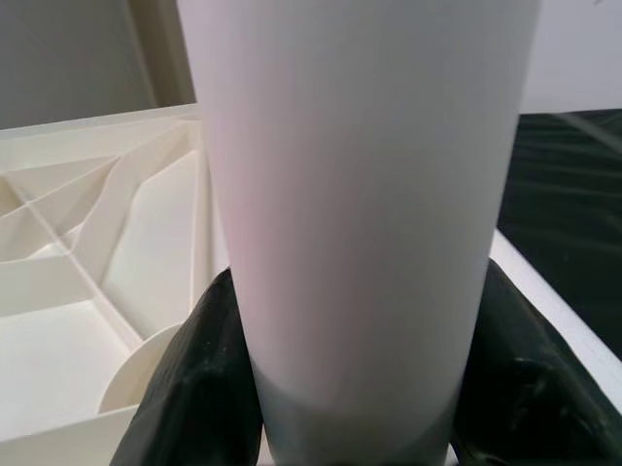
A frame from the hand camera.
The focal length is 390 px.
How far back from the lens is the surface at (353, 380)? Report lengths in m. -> 0.054 m
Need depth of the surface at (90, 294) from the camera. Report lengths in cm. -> 19.0 cm
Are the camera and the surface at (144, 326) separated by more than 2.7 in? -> yes
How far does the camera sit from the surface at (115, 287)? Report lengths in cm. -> 19.2 cm
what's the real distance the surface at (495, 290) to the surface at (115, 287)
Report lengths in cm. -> 18.2 cm
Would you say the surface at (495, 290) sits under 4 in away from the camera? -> yes
